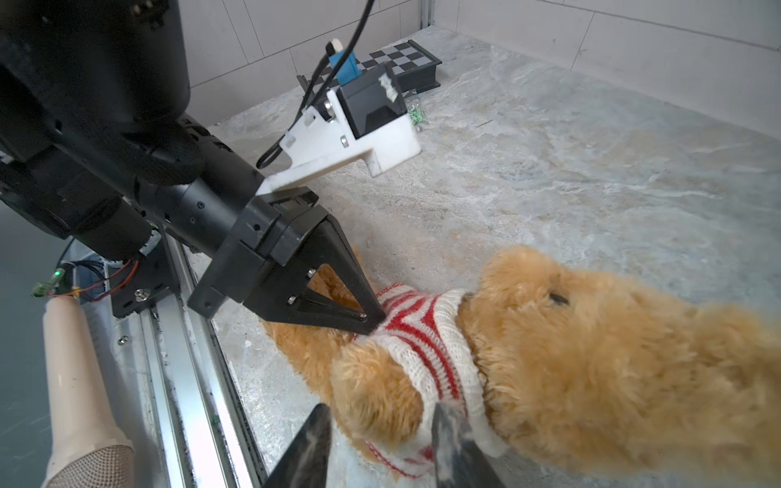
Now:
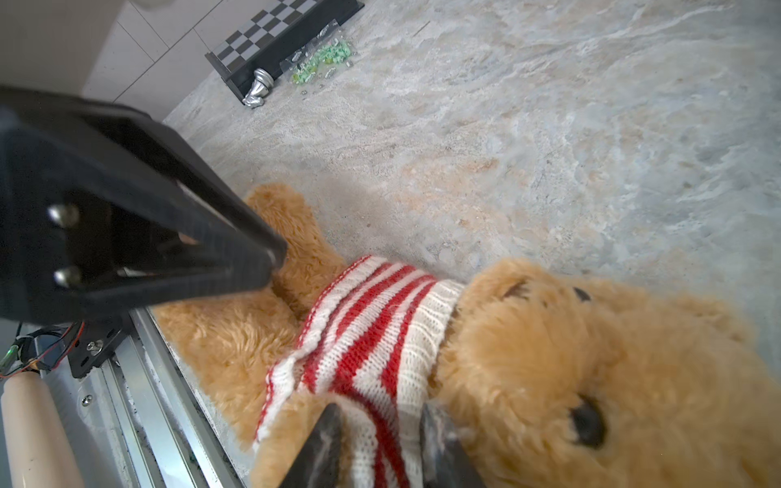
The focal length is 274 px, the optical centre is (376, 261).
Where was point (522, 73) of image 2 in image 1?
[559, 190]
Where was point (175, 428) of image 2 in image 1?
[203, 389]
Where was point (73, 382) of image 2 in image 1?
[111, 319]
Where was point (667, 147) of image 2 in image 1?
[658, 286]
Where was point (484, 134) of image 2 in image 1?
[521, 227]
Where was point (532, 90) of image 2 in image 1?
[565, 205]
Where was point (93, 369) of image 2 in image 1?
[133, 313]
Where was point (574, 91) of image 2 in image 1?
[597, 219]
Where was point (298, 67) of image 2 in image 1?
hidden
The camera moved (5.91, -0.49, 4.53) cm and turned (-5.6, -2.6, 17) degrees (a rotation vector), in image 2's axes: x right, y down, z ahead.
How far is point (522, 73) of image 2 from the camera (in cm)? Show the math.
Same point in image 1: (559, 190)
Lens distortion: small, but non-square pixels can throw off triangulation
Depth by eye ~ 28.4 cm
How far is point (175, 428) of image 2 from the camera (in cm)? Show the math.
Same point in image 1: (203, 389)
Lens distortion: small, but non-square pixels can throw off triangulation
Depth by eye ~ 24.5 cm
